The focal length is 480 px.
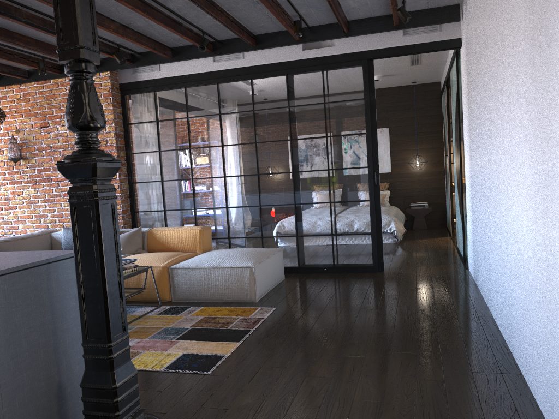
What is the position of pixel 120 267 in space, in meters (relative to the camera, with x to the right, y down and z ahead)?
(-0.71, 0.24, 2.18)

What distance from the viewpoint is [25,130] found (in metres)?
6.36

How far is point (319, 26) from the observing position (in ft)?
16.9

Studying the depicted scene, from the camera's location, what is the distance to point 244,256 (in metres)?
4.78

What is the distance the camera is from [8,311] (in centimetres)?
197

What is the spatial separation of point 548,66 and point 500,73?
1.11m

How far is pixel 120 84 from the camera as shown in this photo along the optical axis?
6.12 m

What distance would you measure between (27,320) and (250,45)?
404 centimetres

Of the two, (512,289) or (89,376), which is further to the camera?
(512,289)

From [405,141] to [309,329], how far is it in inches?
257

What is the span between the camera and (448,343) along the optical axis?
3.13 meters

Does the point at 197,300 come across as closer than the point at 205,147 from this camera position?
Yes

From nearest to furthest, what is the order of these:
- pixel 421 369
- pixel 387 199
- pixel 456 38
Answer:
pixel 421 369 < pixel 456 38 < pixel 387 199

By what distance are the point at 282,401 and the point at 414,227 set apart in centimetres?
705

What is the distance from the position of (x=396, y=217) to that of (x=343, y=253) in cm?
254

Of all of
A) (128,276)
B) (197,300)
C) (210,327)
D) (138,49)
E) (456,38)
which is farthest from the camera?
(138,49)

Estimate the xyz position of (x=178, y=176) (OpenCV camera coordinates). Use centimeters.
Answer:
(-126, -45, 604)

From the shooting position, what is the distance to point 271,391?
102 inches

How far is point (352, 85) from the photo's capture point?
5360 mm

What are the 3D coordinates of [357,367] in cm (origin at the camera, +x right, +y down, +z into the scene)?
(46, 91, 283)

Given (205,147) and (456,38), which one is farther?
(205,147)

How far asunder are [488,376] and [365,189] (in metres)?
3.04

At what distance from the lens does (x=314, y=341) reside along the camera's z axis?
334 centimetres
